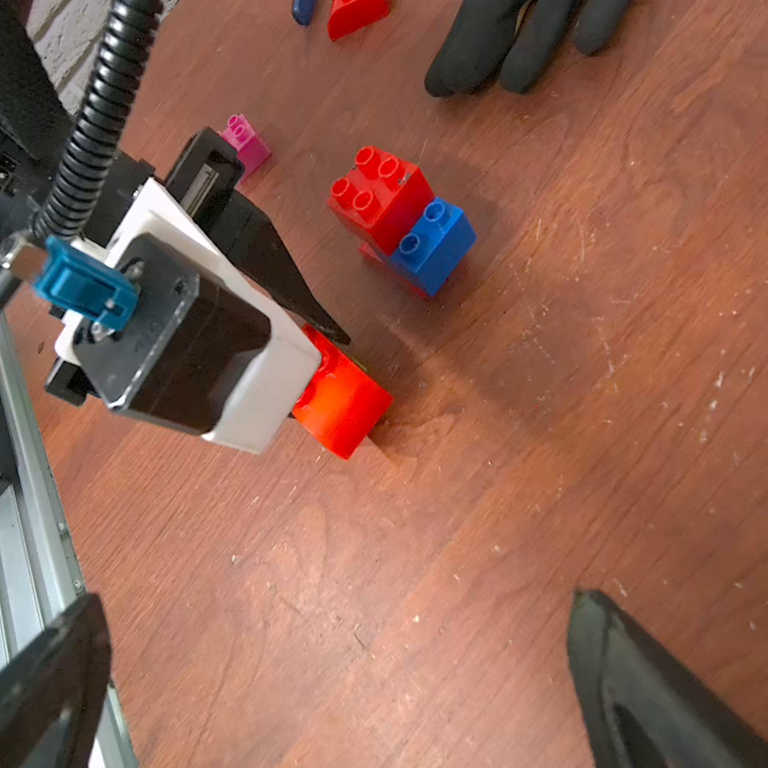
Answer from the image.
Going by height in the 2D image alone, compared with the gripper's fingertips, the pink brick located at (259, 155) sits higher.
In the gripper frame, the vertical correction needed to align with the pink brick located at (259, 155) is 33 millimetres up.
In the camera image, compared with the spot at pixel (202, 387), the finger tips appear lower.
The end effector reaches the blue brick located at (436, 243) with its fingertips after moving 36 millimetres right, 26 millimetres up and 136 millimetres forward.
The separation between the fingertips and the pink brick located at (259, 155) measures 306 millimetres.
